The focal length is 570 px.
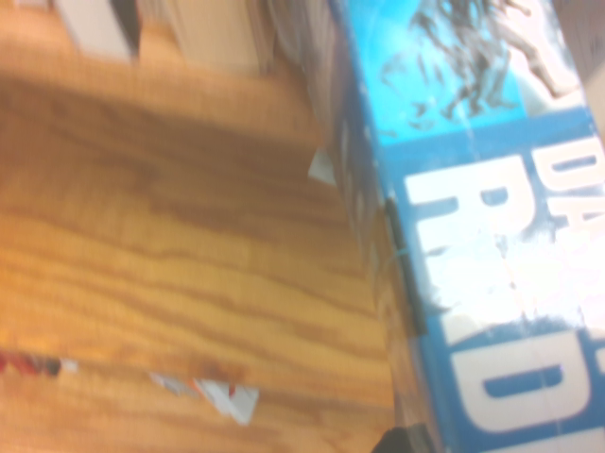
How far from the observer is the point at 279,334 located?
1.647 feet

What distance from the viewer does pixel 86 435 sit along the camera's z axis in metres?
0.707

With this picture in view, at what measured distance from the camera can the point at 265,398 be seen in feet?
2.582

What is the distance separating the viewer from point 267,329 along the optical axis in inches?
19.76

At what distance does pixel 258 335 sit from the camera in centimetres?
49.8
